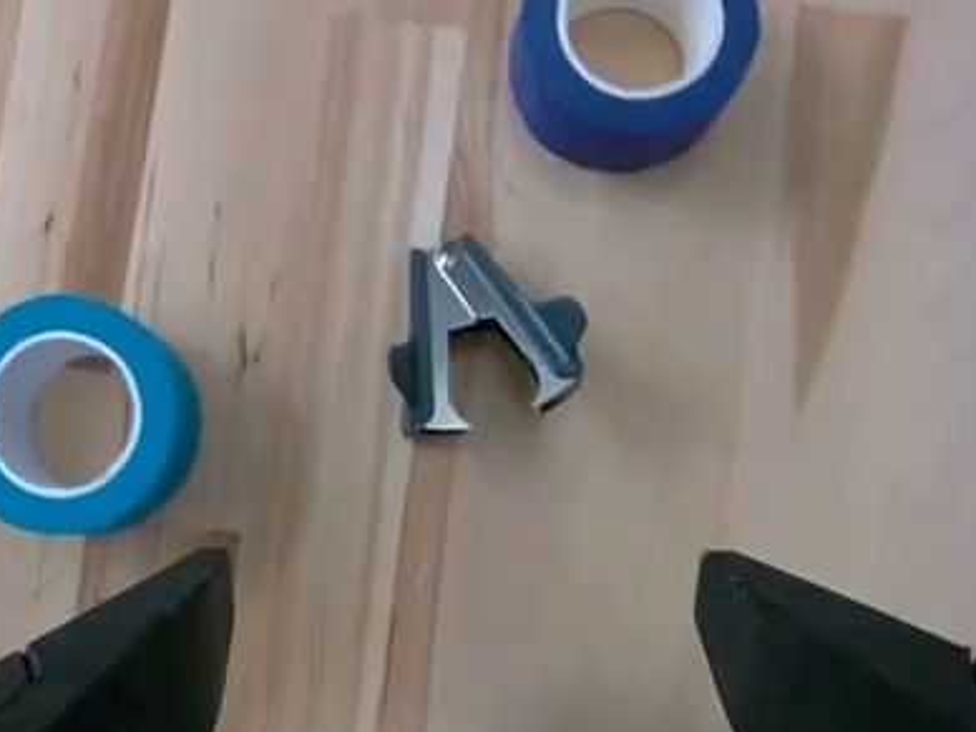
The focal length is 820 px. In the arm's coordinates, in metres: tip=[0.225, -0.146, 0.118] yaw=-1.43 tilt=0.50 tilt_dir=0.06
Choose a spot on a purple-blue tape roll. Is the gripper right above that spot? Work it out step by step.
Purple-blue tape roll: pixel (615, 129)
Where the gripper would land: (412, 594)
Offset right in the picture ≈ 0.051 m
Offset up in the picture ≈ 0.120 m
Picture right, in the arm's axes = (cos(yaw), sin(yaw)) = (cos(-1.43), sin(-1.43)) = (0.140, -0.990)
Picture up, in the arm's axes = (-sin(yaw), cos(yaw)) = (0.990, 0.140)
Move = offset right * picture right + offset up * picture up = 0.051 * (0.140, -0.990) + 0.120 * (0.990, 0.140) = (0.126, -0.034) m
Goal = tip + move = (0.225, -0.146) + (0.126, -0.034) = (0.351, -0.180) m
Distance to move = sqrt(0.126^2 + (-0.034)^2) = 0.131 m
Lined up (within 0.02 m)? 0.131 >= 0.02, so no
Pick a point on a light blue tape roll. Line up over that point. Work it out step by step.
Light blue tape roll: pixel (49, 330)
Where the gripper would land: (412, 594)
Offset right in the picture ≈ -0.094 m
Offset up in the picture ≈ 0.068 m
Picture right, in the arm's axes = (cos(yaw), sin(yaw)) = (cos(-1.43), sin(-1.43)) = (0.140, -0.990)
Picture up, in the arm's axes = (-sin(yaw), cos(yaw)) = (0.990, 0.140)
Move = offset right * picture right + offset up * picture up = -0.094 * (0.140, -0.990) + 0.068 * (0.990, 0.140) = (0.054, 0.103) m
Goal = tip + move = (0.225, -0.146) + (0.054, 0.103) = (0.279, -0.043) m
Distance to move = sqrt(0.054^2 + 0.103^2) = 0.116 m
Already lined up (within 0.02 m)? 0.116 >= 0.02, so no
